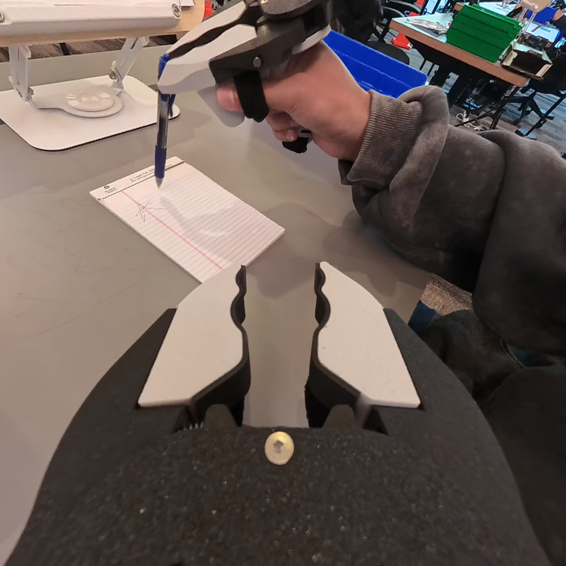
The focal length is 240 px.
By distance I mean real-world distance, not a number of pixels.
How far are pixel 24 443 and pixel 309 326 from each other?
0.23 m

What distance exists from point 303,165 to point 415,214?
21.7 cm

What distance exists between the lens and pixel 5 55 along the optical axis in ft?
5.16

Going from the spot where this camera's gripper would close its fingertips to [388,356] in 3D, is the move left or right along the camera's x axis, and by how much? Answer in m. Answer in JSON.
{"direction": "right", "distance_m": 0.034}

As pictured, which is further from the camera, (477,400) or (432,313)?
(432,313)

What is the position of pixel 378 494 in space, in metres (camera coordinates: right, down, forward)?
(0.017, 0.038, 0.043)

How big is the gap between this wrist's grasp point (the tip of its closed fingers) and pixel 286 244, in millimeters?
168

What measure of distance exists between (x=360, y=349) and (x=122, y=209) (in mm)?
320

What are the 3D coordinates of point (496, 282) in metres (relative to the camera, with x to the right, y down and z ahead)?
(0.234, -0.001, 0.260)

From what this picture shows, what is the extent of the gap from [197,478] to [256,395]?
174 millimetres

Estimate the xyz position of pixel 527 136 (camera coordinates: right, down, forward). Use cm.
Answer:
(293.2, -175.3, 285.0)

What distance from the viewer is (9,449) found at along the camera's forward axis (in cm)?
16.2

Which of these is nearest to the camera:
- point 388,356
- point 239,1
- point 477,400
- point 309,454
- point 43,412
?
point 309,454

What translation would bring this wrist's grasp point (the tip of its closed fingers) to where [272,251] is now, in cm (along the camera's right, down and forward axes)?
(-1.2, -3.0, 15.3)

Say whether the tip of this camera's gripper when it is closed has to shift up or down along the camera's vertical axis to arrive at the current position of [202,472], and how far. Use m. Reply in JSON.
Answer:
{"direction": "down", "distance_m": 0.046}

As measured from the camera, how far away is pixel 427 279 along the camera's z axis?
32.3 centimetres

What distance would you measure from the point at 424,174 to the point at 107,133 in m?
0.43

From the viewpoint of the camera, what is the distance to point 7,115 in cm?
33.0

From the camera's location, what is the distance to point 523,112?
10.027 ft

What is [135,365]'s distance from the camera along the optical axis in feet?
0.23

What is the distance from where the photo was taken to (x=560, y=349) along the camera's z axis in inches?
9.88

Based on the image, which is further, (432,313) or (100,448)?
(432,313)

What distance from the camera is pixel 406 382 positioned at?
66 millimetres

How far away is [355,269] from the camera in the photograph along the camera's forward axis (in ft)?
1.00

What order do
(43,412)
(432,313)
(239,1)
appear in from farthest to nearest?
(432,313), (239,1), (43,412)

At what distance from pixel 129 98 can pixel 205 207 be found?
28.9 centimetres

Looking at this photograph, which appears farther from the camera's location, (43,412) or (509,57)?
(509,57)
